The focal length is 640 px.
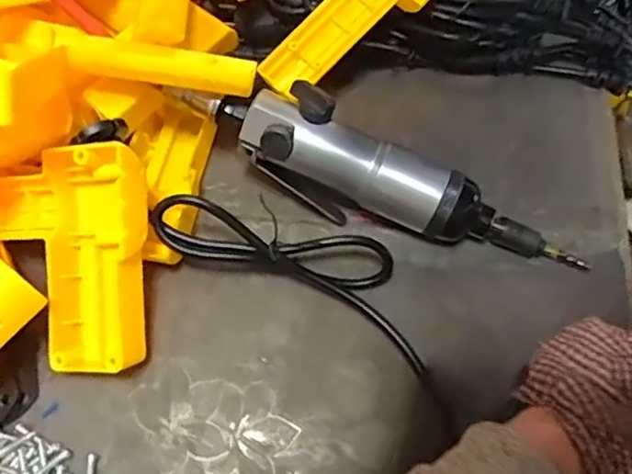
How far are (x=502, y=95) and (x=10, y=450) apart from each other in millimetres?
366

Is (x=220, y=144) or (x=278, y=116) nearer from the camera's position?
(x=278, y=116)

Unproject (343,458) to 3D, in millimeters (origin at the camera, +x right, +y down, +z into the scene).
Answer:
(14, 115, 330)

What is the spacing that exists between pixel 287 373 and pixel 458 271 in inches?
4.58

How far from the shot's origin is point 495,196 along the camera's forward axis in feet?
1.298

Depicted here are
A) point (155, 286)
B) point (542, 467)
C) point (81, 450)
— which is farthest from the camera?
point (155, 286)

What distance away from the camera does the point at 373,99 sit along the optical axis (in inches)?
16.70

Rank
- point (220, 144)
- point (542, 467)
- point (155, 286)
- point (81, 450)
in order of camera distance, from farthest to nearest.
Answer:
point (220, 144) > point (155, 286) > point (81, 450) > point (542, 467)

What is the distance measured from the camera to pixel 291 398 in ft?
1.128

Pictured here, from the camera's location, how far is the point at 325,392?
345mm

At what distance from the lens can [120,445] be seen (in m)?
0.334

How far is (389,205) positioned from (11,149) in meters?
0.202

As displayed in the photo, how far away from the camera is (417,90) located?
43.4cm

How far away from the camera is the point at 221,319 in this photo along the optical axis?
0.361 meters

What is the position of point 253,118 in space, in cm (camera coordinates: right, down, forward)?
(-3.5, -6.7, 35.8)

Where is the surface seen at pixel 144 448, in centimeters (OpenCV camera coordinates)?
(-9.0, 11.1, 33.3)

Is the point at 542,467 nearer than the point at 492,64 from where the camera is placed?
Yes

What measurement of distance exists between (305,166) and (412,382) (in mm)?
134

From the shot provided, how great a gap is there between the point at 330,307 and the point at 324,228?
2.01 inches

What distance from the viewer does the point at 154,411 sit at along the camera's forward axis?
0.341 metres

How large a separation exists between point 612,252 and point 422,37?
0.180 m

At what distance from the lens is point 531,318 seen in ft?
1.191

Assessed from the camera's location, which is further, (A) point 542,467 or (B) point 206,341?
(B) point 206,341
